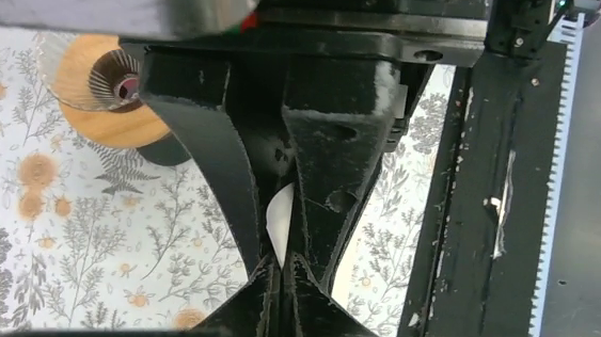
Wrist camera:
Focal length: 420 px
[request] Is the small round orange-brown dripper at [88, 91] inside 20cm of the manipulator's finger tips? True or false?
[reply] false
